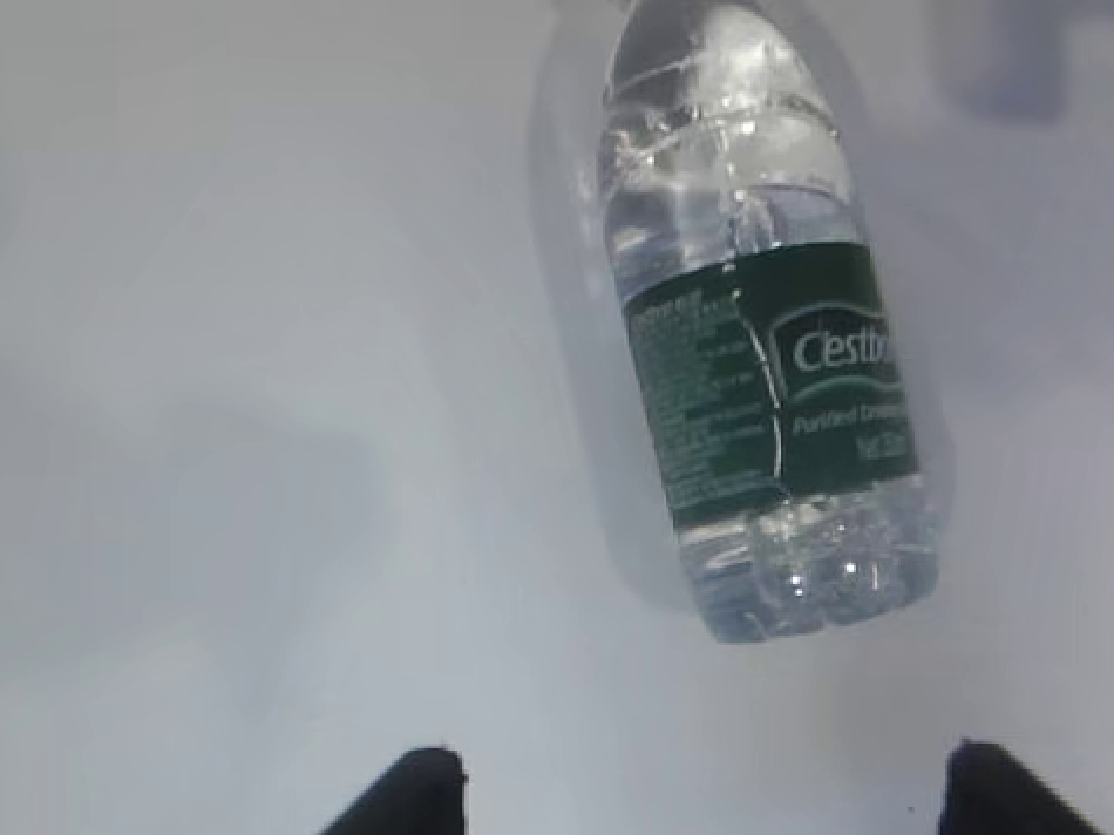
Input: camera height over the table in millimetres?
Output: 299
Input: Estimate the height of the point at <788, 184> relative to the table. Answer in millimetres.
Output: 53
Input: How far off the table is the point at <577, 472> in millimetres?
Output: 0
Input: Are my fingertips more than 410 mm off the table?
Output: No
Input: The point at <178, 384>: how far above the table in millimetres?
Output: 0
